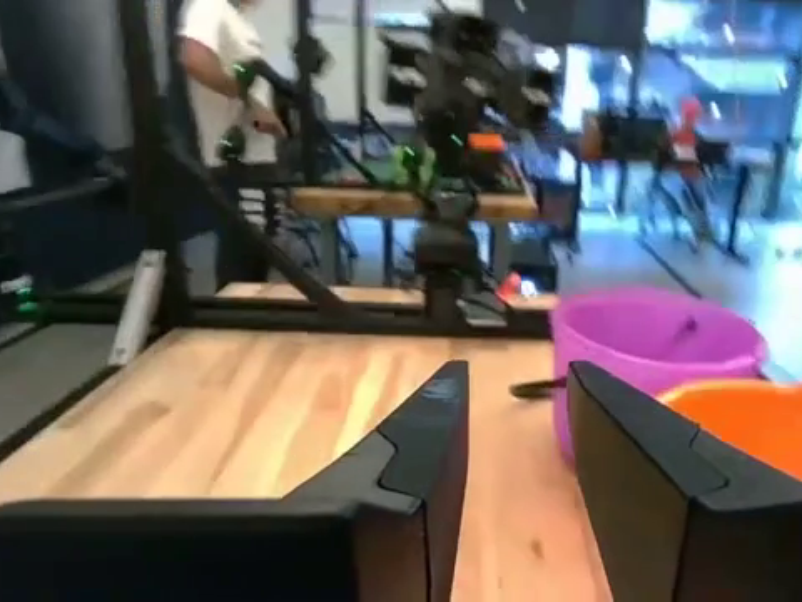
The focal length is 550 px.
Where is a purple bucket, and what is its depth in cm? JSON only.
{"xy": [660, 336], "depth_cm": 54.1}
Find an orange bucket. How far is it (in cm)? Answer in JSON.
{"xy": [799, 427], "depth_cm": 35.0}
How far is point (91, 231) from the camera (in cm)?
84.5
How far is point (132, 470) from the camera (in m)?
0.453
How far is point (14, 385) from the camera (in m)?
0.575
